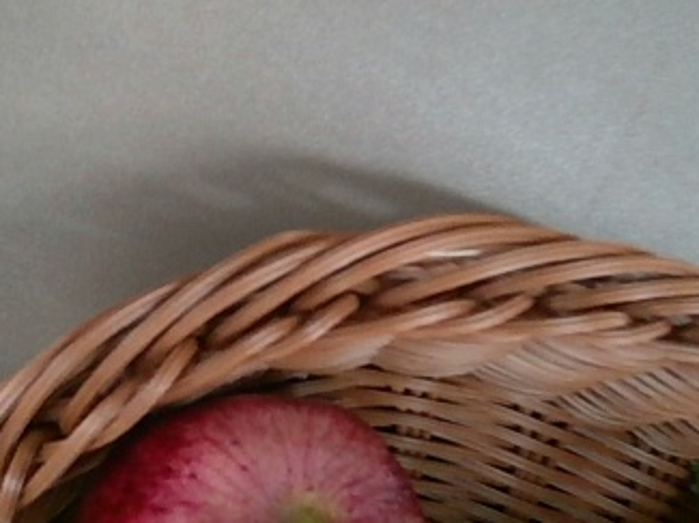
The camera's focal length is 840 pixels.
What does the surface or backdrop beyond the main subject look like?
It is a plain grey surface with a soft shadow cast on it.
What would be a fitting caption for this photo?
A red apple in a woven wicker basket.
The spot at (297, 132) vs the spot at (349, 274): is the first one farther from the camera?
yes
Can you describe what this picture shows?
A close-up shows part of a brown wicker basket with a braided rim and a reddish-pink apple inside, against a plain grey background.
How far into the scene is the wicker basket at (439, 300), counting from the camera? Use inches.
5.4
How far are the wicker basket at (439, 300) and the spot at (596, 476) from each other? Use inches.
3.2
